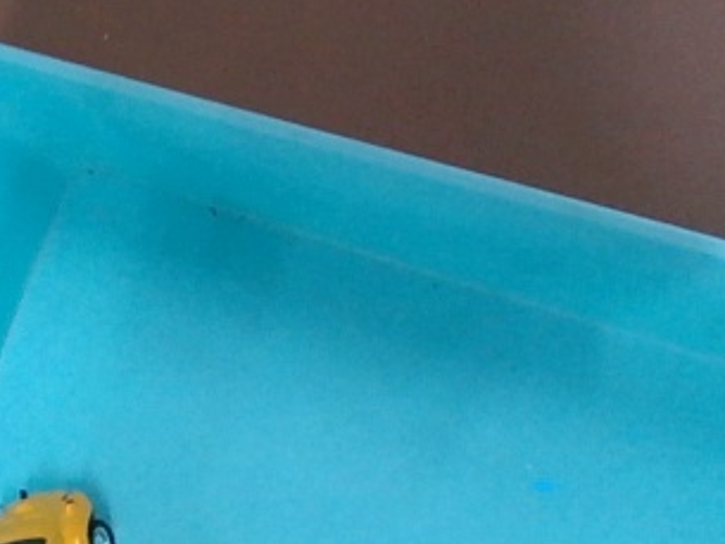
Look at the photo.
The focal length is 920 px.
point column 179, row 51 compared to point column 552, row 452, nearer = point column 552, row 452
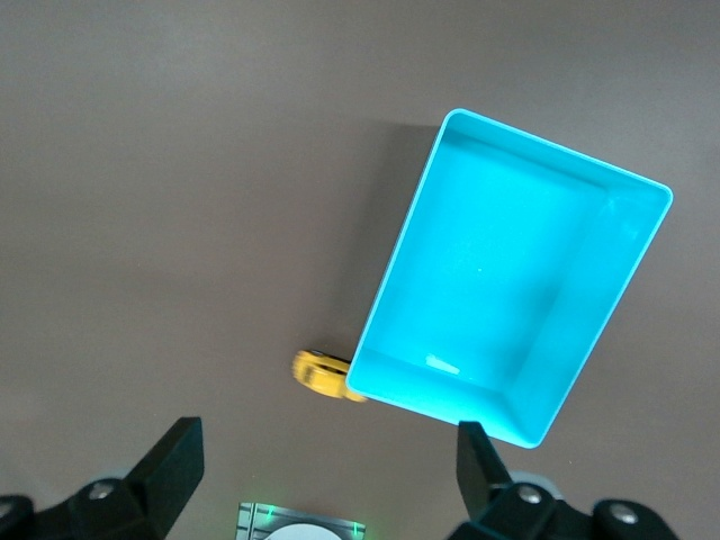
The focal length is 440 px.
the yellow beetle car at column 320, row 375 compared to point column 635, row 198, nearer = point column 635, row 198
